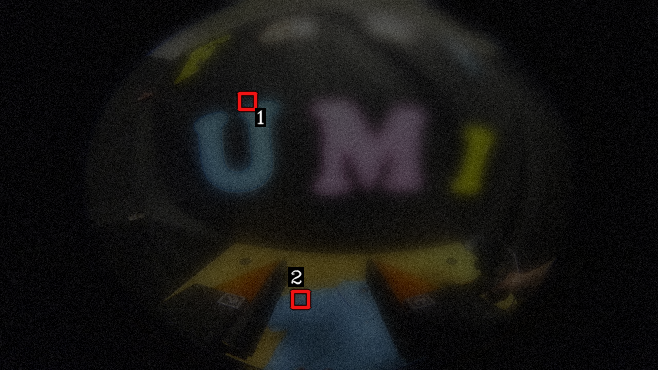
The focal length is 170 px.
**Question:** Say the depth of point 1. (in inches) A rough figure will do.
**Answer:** Approx. 15 in

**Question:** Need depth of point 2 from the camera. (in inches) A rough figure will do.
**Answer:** Approx. 15 in

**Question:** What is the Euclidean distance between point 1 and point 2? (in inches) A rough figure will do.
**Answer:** Approx. 27 in

